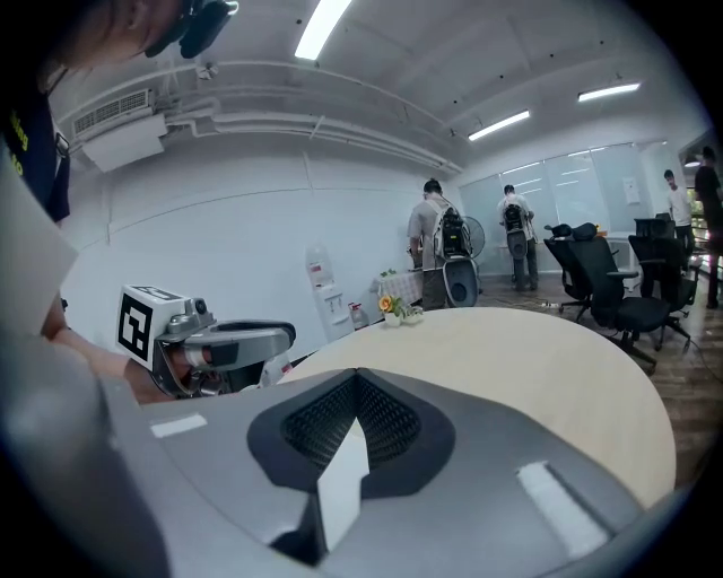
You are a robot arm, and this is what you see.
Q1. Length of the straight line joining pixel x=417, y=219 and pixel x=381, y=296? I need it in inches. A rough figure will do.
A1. I'd say 35 in.

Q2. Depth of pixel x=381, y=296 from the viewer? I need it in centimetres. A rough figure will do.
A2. I'd estimate 188 cm.

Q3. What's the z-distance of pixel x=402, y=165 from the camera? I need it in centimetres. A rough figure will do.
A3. About 293 cm.

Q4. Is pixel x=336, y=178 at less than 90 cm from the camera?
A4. No.

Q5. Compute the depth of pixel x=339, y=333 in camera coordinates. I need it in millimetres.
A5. 1960 mm or so.

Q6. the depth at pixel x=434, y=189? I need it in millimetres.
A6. 1445 mm.

